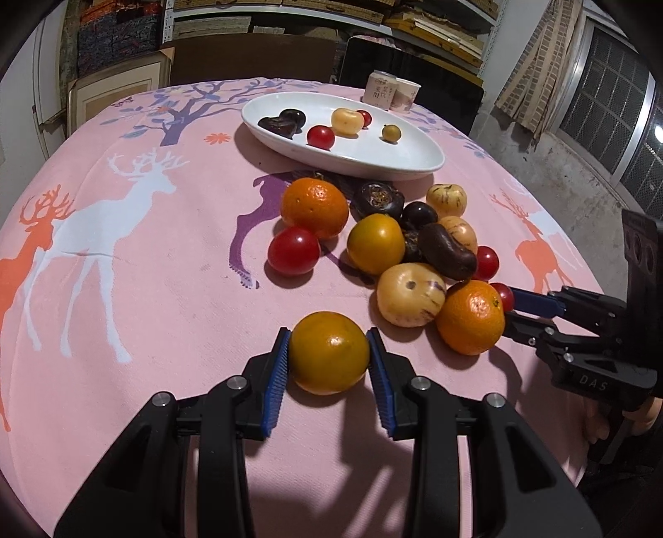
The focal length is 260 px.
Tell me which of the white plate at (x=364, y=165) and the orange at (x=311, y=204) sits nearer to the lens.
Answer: the orange
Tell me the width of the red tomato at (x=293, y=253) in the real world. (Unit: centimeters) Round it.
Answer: 3 centimeters
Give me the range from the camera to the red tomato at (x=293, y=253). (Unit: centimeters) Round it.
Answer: 14 centimeters
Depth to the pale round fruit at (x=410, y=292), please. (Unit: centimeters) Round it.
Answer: 13 centimeters
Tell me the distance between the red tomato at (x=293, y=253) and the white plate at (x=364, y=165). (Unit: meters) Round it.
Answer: 0.11 meters
